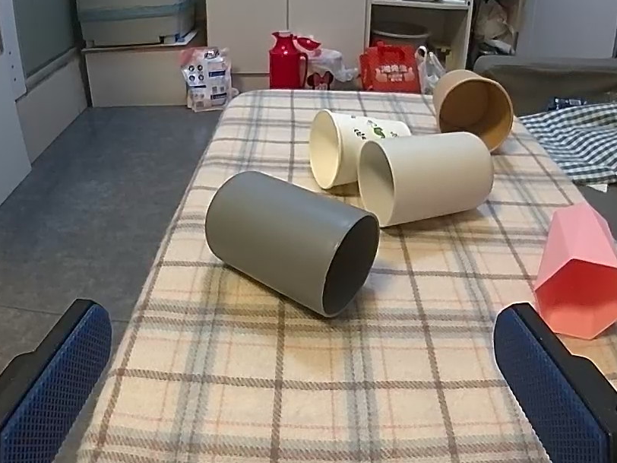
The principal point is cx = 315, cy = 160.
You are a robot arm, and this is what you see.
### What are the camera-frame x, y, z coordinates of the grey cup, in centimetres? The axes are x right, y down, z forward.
0.6, 4.4, 27.0

